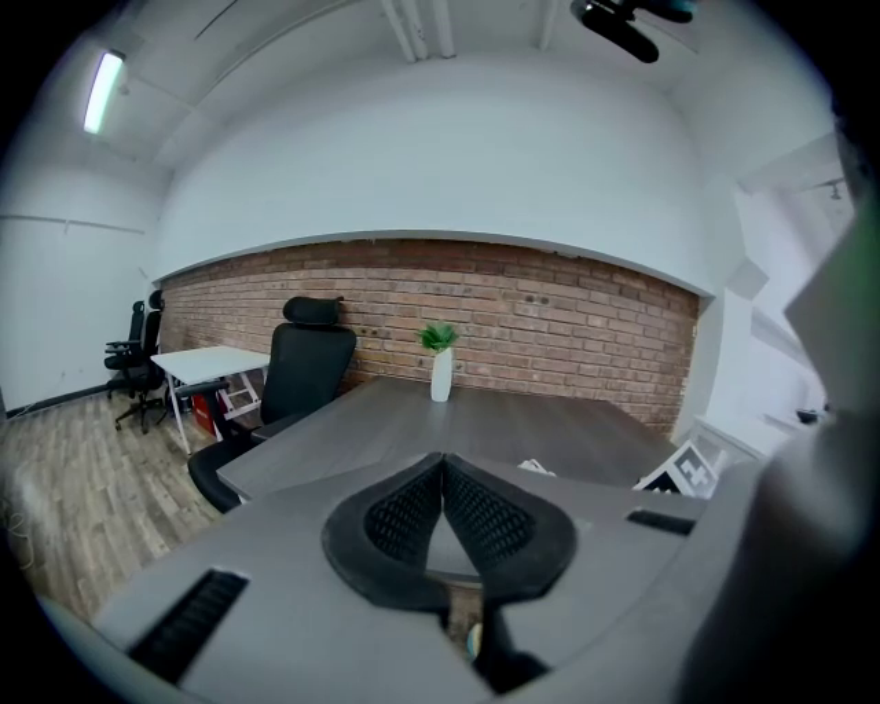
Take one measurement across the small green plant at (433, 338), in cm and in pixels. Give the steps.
True size: about 12.3 cm
Opposite edges: (422, 344), (453, 329)
Apparent size = sqrt((453 - 422)^2 + (344 - 329)^2) = 34 px
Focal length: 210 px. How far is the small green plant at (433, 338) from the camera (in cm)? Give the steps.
Distance = focal length * true size / apparent size = 210 * 12.3 / 34 = 76.0 cm
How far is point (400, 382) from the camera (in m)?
0.935
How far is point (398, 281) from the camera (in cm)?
96.3
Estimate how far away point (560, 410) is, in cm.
76.6
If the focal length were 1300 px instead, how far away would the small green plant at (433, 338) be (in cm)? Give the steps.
Distance = focal length * true size / apparent size = 1300 * 12.3 / 34 = 470.3 cm
